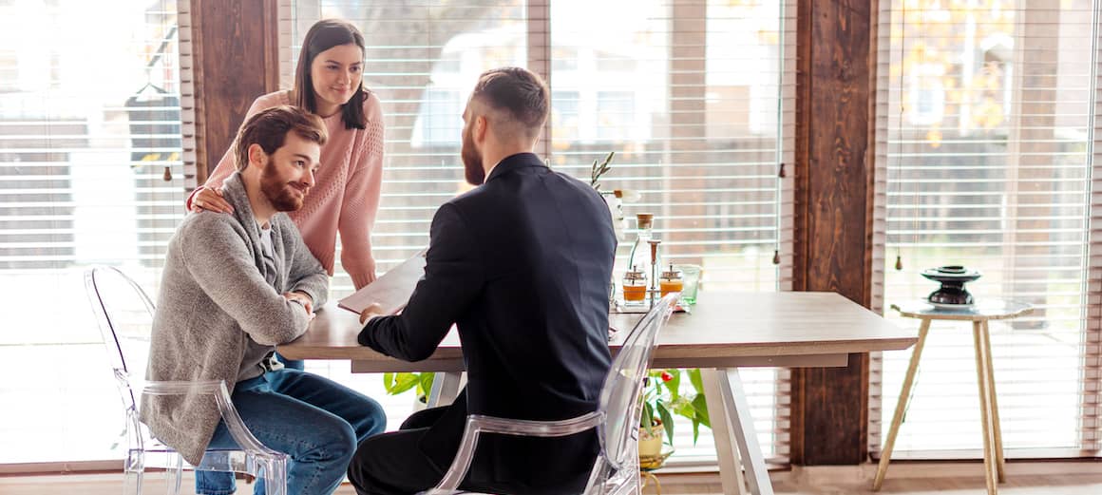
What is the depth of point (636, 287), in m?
2.34
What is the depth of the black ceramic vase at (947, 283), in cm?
284.2
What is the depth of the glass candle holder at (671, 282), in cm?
235.7
